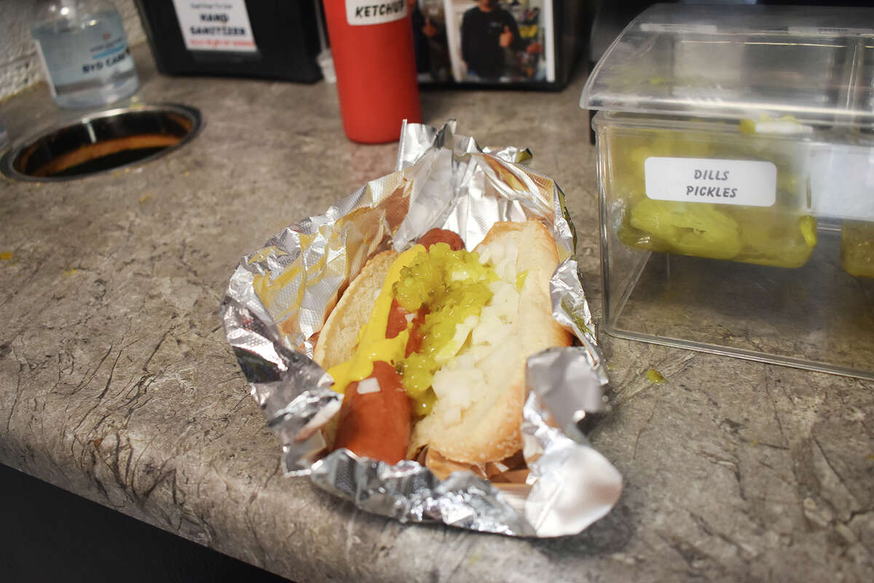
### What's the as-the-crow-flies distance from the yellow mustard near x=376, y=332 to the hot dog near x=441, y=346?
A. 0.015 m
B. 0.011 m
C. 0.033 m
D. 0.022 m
C. 0.033 m

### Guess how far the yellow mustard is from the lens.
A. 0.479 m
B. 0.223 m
A. 0.479 m

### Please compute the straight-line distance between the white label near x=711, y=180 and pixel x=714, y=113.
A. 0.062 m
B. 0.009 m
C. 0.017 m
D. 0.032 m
D. 0.032 m

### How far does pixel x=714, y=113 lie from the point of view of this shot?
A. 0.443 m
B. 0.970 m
A. 0.443 m

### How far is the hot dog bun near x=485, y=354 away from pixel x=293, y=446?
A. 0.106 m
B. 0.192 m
A. 0.106 m

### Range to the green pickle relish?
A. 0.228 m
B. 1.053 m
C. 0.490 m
C. 0.490 m

